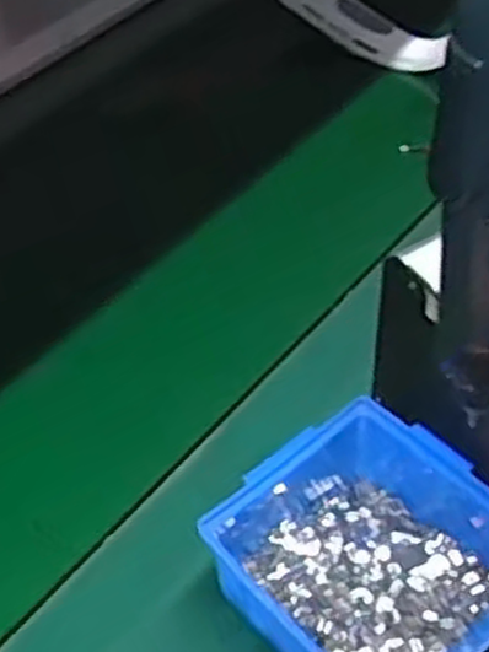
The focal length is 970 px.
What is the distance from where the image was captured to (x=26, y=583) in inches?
29.48

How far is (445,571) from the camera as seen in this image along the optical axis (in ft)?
1.699

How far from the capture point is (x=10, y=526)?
0.751m

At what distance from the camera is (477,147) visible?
0.261m

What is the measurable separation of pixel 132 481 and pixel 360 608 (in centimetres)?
27.9

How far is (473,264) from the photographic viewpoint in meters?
0.310

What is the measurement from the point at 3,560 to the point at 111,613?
258mm

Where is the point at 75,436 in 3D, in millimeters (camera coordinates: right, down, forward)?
(-129, 85, 747)

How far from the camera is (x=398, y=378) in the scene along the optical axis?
0.547 meters

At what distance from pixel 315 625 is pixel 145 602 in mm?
91

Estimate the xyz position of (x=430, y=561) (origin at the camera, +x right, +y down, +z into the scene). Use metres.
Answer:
(0.100, 0.126, 0.524)

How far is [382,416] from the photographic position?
0.528m

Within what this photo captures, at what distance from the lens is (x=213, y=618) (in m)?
0.518

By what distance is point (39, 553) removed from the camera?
75.0 cm

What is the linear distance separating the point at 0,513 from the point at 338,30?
55.5 cm

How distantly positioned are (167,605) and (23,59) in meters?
0.568

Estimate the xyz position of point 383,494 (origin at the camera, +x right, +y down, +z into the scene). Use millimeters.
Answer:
(79, 96, 556)

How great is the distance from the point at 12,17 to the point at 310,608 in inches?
48.03
